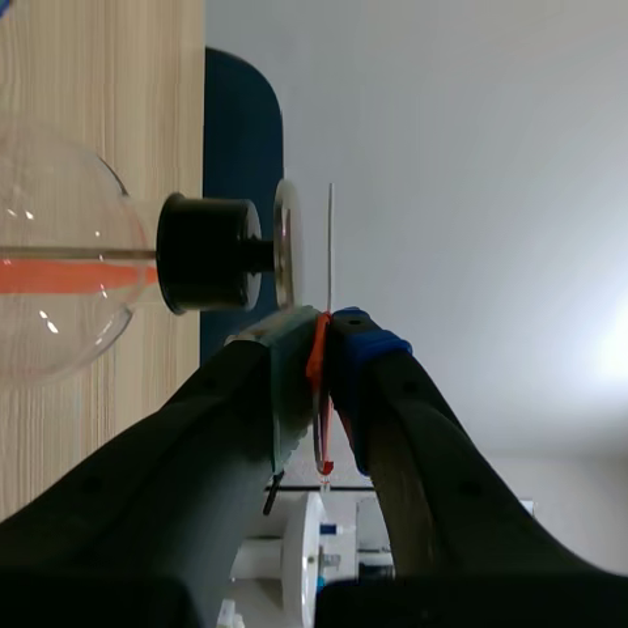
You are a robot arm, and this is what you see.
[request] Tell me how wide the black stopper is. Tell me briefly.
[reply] Best guess: 3.4 cm.
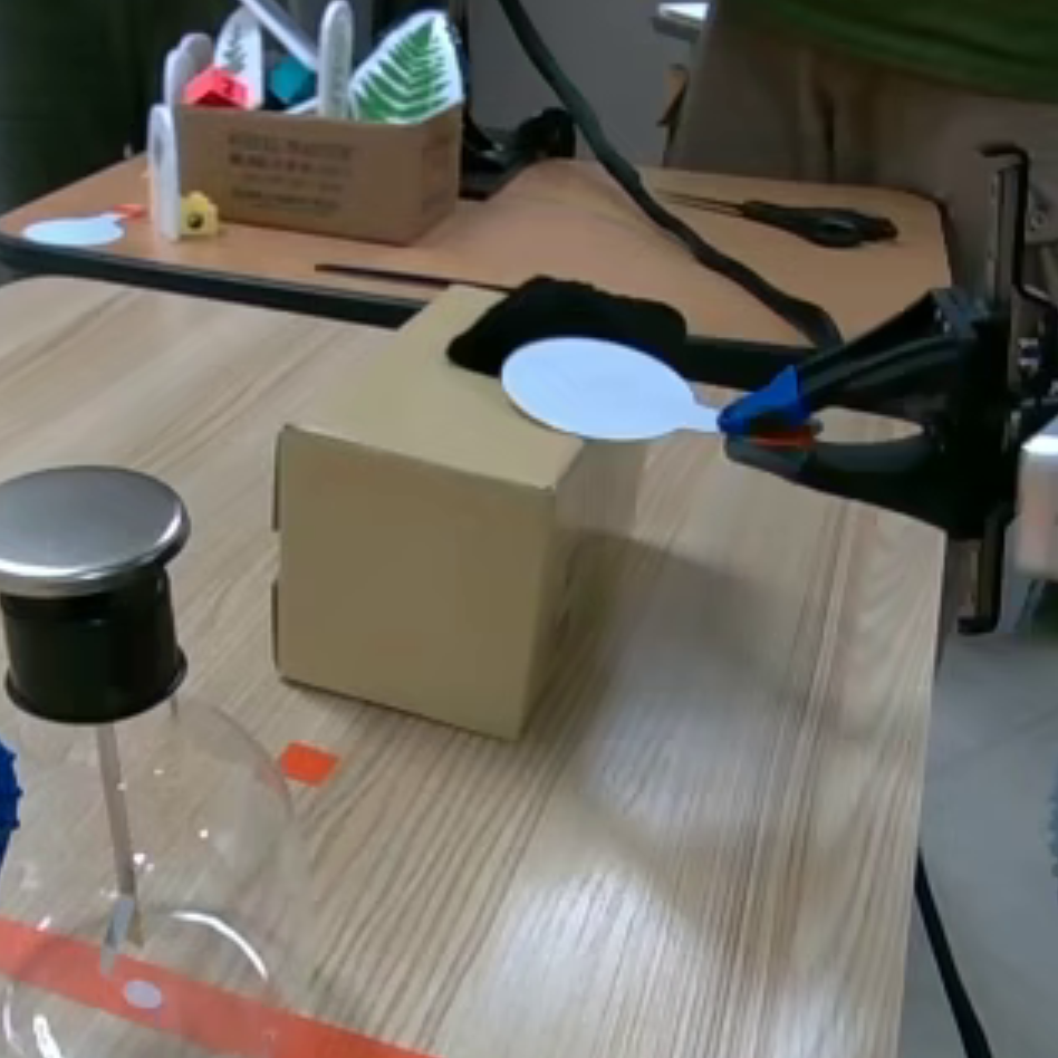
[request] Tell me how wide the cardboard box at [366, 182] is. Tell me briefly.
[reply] Best guess: 7.7 cm.
